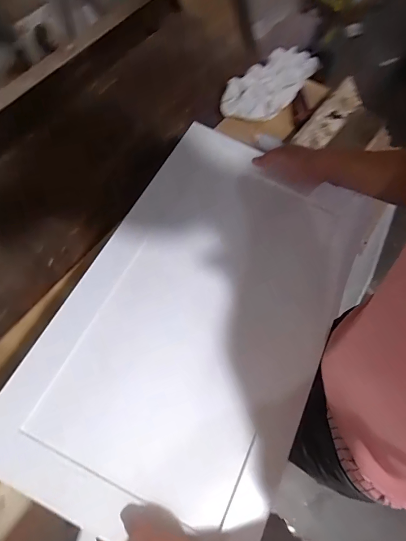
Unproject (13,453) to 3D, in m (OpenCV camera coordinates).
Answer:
(-0.242, 0.234, 0.452)

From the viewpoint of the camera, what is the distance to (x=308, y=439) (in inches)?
25.03

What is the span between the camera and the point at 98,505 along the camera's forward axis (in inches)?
17.38

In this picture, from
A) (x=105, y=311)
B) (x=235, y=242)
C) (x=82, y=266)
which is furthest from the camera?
(x=82, y=266)

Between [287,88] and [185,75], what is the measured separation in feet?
0.985

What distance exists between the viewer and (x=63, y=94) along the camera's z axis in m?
0.960

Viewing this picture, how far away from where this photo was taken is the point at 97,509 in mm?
440

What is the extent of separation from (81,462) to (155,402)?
4.73 inches

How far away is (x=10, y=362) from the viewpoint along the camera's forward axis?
0.666 m

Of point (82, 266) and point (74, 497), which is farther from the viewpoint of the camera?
point (82, 266)

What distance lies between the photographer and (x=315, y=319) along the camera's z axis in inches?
23.66

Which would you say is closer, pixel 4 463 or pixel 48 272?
pixel 4 463

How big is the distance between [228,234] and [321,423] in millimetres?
365

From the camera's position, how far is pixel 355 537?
3.956ft

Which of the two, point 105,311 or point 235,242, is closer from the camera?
point 105,311

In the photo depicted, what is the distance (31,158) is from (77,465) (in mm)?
752

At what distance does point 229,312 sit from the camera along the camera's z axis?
1.995ft

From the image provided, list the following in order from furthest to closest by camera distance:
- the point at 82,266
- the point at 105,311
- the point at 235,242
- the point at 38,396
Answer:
the point at 82,266
the point at 235,242
the point at 105,311
the point at 38,396

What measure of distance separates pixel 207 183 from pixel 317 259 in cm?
24.4

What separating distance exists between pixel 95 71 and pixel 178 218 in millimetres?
642

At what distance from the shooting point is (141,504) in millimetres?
442

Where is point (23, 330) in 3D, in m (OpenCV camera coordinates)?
(-0.340, 0.114, 0.674)

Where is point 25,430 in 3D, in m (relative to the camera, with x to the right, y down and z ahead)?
(-0.234, 0.210, 0.467)
